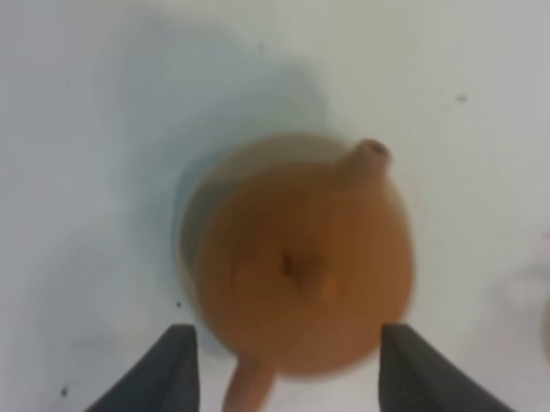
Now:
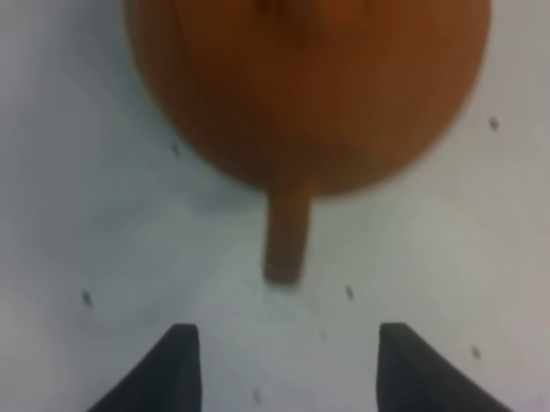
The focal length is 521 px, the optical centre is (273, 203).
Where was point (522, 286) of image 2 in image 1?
out of view
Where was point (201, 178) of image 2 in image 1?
[198, 328]
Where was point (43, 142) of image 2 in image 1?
[93, 268]
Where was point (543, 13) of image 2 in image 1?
[454, 290]
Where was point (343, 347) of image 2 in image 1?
out of view
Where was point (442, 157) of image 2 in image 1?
[370, 364]
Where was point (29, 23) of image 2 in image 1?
[121, 189]
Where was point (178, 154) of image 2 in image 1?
[188, 306]
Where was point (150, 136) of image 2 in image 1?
[173, 288]
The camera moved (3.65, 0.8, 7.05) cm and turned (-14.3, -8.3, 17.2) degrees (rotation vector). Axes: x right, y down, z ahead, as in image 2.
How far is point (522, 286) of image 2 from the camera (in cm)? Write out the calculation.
Same point in image 1: out of view, so can't triangulate
Estimated depth ≈ 20.2 cm
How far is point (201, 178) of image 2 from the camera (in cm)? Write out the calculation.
Same point in image 1: (198, 328)
Lens distortion: small
Without the rotation = (198, 328) rotated by (14.3, 8.3, -17.2) degrees = (294, 202)
Shift in x = 294 - 201 = 93 px
Pixels from centre = 294 - 273 = 21 px
Depth = (focal length · move right - pixels from centre · move ahead) / shift = (521 · 3.65 - 21 · 7.05) / 93 = (1901.65 - 148.05) / 93 = 1753.6 / 93 = 18.9 cm
